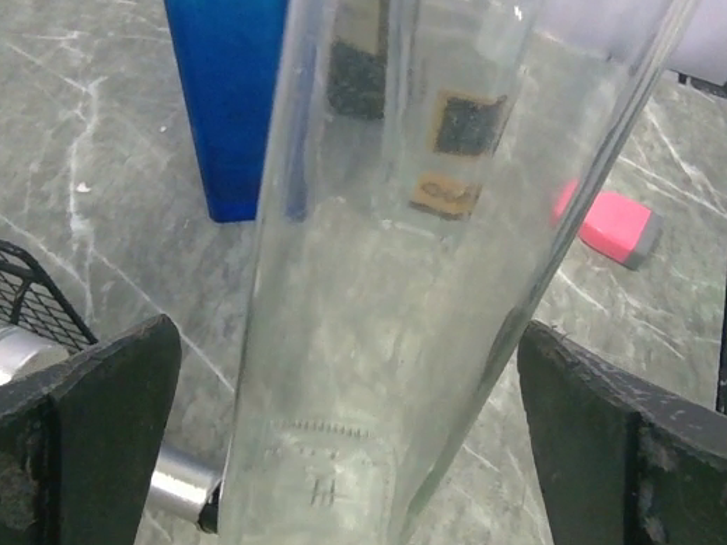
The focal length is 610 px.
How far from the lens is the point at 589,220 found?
16.92 inches

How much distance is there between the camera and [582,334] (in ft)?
1.31

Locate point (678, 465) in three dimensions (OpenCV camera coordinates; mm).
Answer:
(39, 24, 74)

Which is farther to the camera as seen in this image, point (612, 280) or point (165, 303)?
point (612, 280)

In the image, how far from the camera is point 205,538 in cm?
31.7

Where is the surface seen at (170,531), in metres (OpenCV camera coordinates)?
(-0.101, 0.135, 0.318)

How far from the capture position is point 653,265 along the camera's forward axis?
0.43 m

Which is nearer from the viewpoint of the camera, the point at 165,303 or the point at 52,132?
the point at 165,303

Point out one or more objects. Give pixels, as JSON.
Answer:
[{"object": "clear glass wine bottle", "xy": [395, 286]}]

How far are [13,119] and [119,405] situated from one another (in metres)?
0.43

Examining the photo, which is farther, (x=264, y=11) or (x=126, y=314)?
(x=126, y=314)

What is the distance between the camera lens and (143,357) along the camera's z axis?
124 millimetres

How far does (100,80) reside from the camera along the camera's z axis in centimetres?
48.9

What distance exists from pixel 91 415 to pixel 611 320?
0.37 m

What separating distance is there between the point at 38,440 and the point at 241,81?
0.877ft

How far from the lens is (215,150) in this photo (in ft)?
1.19

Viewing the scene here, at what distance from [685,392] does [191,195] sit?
1.178 ft

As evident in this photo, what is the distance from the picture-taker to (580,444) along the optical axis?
0.352 ft
